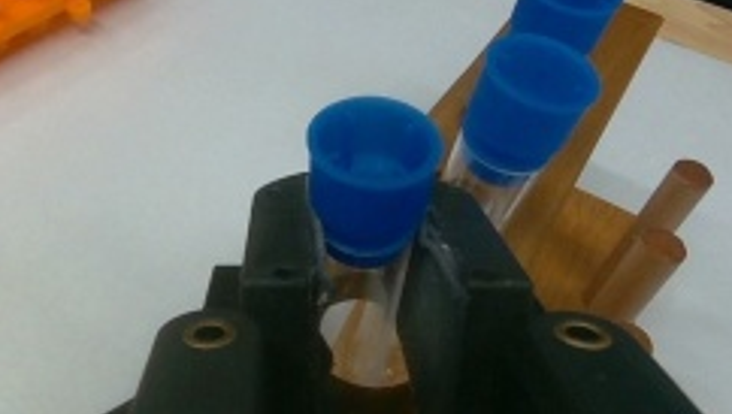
### What depth would a depth sensor at the camera report for the blue-capped test tube at column 373, row 200 (mm)? Number only.
77

### Which one is more in the foreground, pixel column 618, row 339 or pixel column 31, row 13?
pixel column 618, row 339

### Report the depth value at pixel column 431, row 394. (in mm) Number only.
84

### I'd like to know the distance between pixel column 204, row 200 and the blue-capped test tube at column 373, row 200. (in mm) Number only.
170

### Now find how far pixel column 618, row 339 is from pixel column 328, row 31. (in mm) Number only.
269

### i need the depth for pixel column 639, row 222
(in mm) Number only.
180

### For this image, determine the depth of pixel column 328, row 31. (in mm) Number only.
319

### which one is more distant pixel column 285, row 104 or pixel column 204, row 200
pixel column 285, row 104

